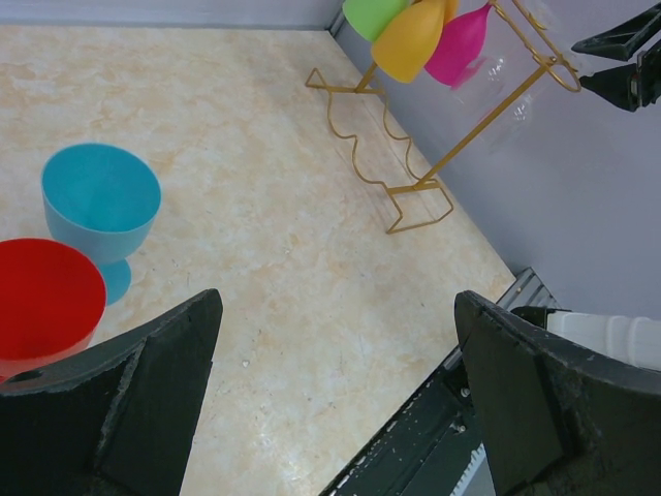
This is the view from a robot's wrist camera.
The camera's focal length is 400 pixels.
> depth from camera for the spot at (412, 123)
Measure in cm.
94.5 cm.
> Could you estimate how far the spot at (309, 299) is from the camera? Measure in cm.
55.4 cm.
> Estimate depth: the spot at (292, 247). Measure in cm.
58.2 cm.
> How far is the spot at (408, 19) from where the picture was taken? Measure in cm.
56.4 cm.
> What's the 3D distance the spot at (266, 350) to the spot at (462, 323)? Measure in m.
0.384 m.
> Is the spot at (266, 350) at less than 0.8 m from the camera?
Yes.
